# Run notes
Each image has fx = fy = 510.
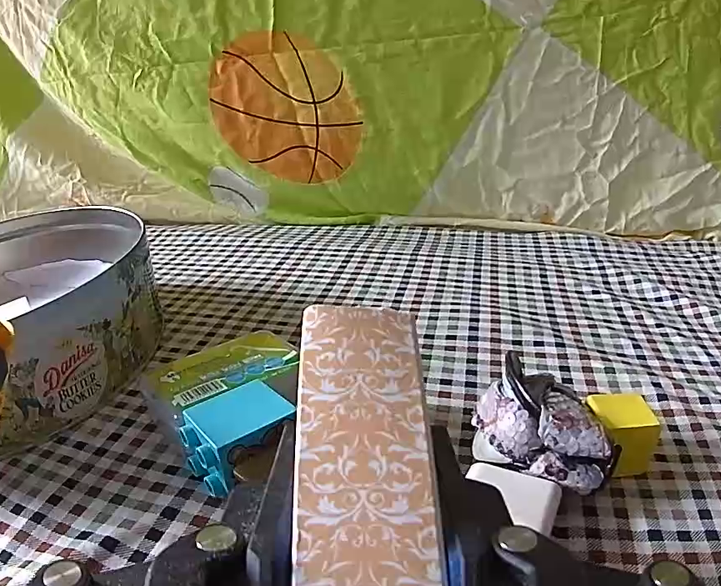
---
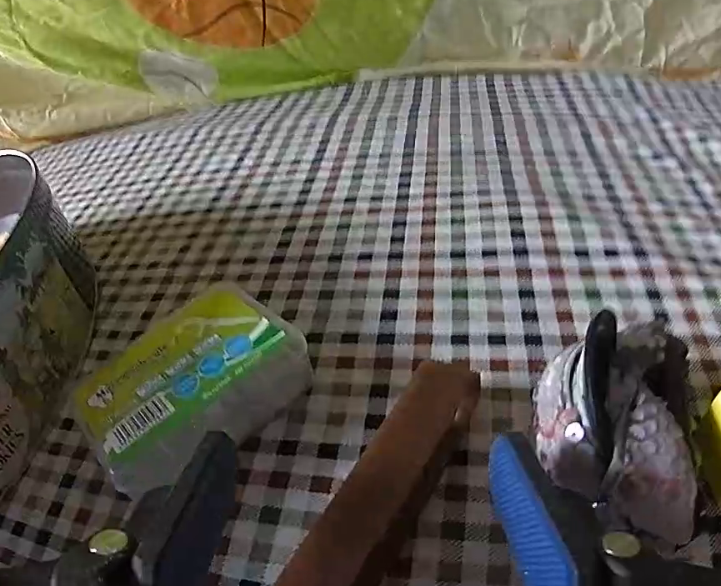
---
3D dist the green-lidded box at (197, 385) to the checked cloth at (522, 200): 7.2 inches
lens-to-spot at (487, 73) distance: 15.0 inches
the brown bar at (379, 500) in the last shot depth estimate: 5.1 inches
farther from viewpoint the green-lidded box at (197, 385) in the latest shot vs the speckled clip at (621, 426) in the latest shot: the green-lidded box
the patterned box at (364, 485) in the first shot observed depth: 3.3 inches
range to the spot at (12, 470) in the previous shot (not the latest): 7.6 inches
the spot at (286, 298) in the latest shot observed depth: 8.9 inches
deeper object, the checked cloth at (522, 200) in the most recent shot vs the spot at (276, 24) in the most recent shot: the spot at (276, 24) in the most recent shot
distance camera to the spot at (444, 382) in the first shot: 10.7 inches
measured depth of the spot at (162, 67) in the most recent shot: 15.5 inches
